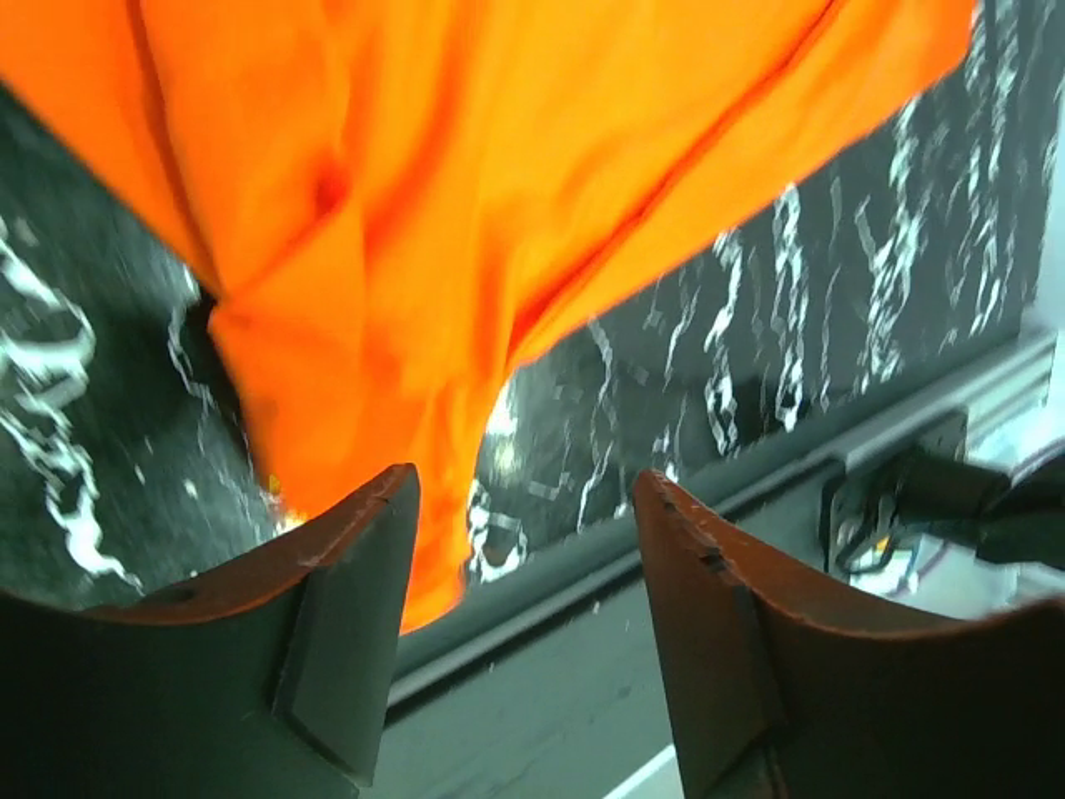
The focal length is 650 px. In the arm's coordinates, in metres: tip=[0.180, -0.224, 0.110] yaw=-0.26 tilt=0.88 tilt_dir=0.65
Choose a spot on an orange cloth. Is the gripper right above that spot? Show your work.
Orange cloth: at (408, 190)
Going straight down, the gripper lands at: (369, 415)
Error right in the picture ≈ 0.017 m
Error up in the picture ≈ 0.075 m
Picture right, in the arm's axes = (cos(yaw), sin(yaw)) = (cos(-0.26), sin(-0.26)) = (0.966, -0.257)
Picture up, in the arm's axes = (-sin(yaw), cos(yaw)) = (0.257, 0.966)
Move = error right * picture right + error up * picture up = 0.017 * (0.966, -0.257) + 0.075 * (0.257, 0.966) = (0.036, 0.068) m
New position = tip + move = (0.180, -0.224) + (0.036, 0.068) = (0.216, -0.156) m
Distance to move = sqrt(0.036^2 + 0.068^2) = 0.077 m
Lined up (within 0.02 m)? 0.077 >= 0.02, so no
